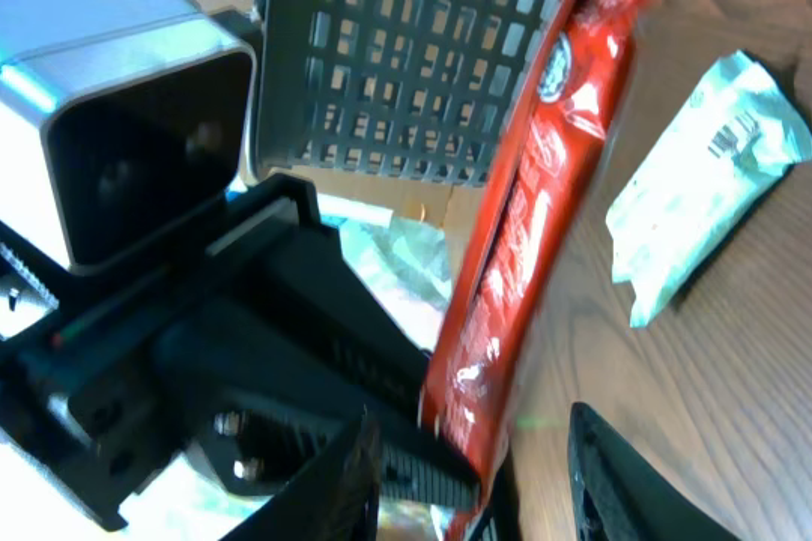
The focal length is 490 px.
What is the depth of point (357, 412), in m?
0.110
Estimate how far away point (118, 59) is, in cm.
7.7
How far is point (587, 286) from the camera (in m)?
0.366
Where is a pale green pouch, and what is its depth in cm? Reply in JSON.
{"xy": [731, 143], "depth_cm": 21.9}
